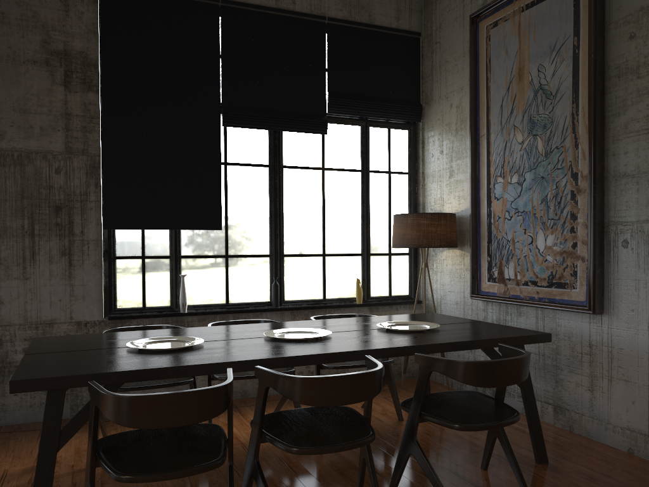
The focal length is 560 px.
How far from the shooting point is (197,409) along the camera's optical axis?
108 inches

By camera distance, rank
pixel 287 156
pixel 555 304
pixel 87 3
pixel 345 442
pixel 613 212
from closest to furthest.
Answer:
pixel 345 442 → pixel 613 212 → pixel 555 304 → pixel 87 3 → pixel 287 156

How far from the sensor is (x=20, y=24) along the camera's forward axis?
5.38 m

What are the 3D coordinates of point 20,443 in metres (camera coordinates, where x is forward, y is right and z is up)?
(4.89, -2.65, -1.58)

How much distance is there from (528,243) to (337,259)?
2306mm

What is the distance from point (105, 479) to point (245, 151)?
3709 millimetres

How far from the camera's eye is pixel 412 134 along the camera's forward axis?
721 centimetres

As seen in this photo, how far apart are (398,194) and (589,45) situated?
2957 mm

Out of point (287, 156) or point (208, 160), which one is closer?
point (208, 160)

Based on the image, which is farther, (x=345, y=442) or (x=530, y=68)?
(x=530, y=68)

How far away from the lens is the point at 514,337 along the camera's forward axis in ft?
13.9

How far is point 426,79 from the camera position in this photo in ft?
23.4

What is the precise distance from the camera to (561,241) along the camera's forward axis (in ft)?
16.7

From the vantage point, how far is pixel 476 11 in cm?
600

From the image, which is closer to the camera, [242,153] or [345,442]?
[345,442]

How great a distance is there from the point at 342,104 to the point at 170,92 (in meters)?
1.99

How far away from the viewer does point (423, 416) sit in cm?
365

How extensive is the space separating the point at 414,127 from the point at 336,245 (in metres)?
1.86

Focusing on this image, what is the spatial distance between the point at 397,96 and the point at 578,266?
3.28 m

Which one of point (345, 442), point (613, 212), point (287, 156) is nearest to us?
point (345, 442)

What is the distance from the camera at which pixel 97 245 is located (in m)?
5.68

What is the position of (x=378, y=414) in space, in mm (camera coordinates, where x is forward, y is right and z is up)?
(5664, 546, -1539)

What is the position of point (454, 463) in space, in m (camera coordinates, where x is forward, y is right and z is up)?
(4.36, 1.01, -1.56)
